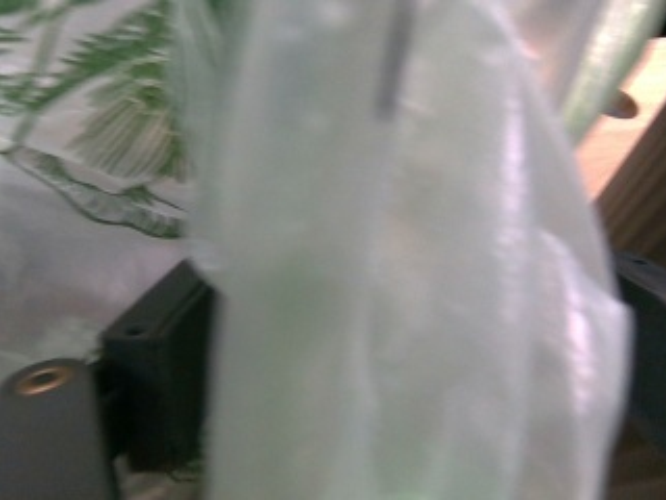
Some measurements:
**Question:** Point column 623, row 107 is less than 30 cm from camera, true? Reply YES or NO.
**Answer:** NO

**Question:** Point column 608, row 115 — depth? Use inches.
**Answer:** 14.6 in

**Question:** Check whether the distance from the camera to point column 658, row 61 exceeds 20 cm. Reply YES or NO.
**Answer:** YES

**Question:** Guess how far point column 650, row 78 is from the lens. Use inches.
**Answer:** 16.3 in

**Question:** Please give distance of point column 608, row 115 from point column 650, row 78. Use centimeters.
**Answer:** 9.9 cm

